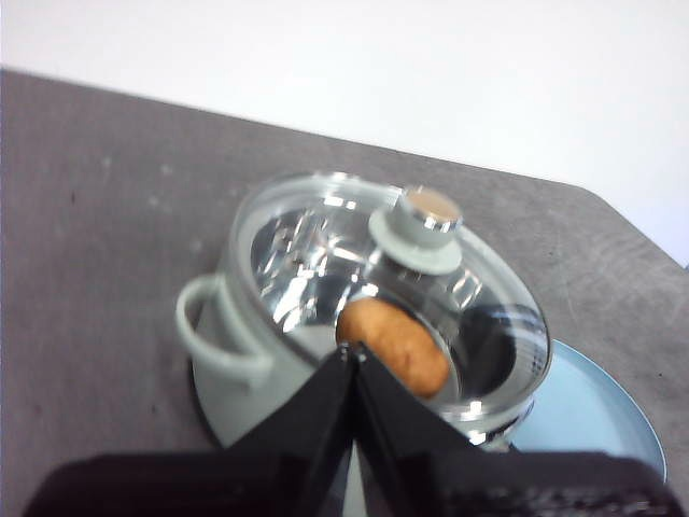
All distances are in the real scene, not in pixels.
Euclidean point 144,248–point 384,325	0.26 m.
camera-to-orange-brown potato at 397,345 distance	0.35 m.
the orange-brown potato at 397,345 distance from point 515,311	0.11 m.
